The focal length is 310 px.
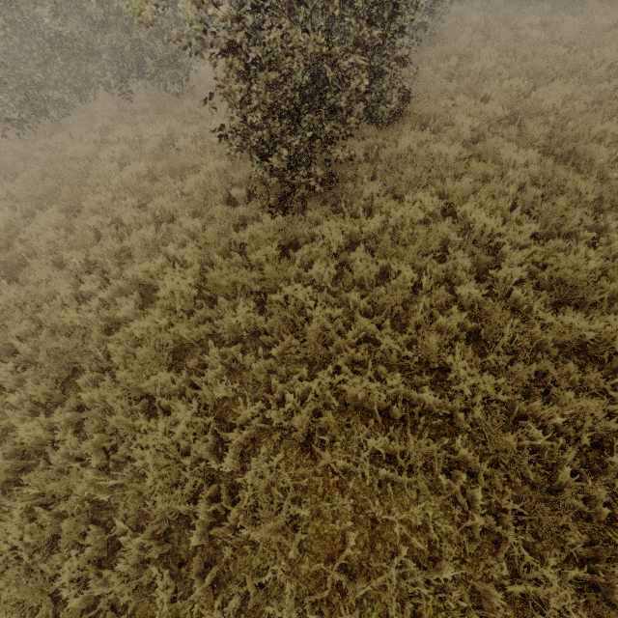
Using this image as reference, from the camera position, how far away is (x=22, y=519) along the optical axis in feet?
12.0

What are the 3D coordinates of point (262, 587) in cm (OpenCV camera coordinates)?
(-47, 280, 310)

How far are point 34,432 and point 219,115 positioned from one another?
28.3ft

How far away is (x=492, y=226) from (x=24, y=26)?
44.1 feet

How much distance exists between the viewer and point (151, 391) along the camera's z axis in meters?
4.18

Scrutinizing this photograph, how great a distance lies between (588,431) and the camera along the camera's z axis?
3.46 meters

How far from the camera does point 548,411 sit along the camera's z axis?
3.40 m

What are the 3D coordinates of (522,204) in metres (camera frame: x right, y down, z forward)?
(3.93, -1.93, 5.68)

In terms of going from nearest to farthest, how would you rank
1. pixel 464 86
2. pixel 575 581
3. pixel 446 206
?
pixel 575 581, pixel 446 206, pixel 464 86

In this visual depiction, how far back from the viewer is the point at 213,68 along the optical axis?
17.4ft

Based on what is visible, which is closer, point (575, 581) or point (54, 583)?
point (575, 581)

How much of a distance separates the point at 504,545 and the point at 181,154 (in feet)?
29.9

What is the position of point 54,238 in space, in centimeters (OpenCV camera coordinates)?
(-510, -140, 619)

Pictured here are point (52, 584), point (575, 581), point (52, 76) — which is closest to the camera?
point (575, 581)

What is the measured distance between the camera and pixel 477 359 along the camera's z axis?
3.79 meters

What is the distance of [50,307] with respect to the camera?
5676mm

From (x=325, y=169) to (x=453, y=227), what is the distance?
9.06ft

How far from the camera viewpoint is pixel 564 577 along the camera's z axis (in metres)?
2.86

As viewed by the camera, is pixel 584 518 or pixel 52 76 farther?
pixel 52 76

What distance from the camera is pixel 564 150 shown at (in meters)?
5.97

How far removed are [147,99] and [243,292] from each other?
429 inches

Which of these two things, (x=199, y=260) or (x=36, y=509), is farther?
(x=199, y=260)

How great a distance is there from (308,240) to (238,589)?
5026 mm
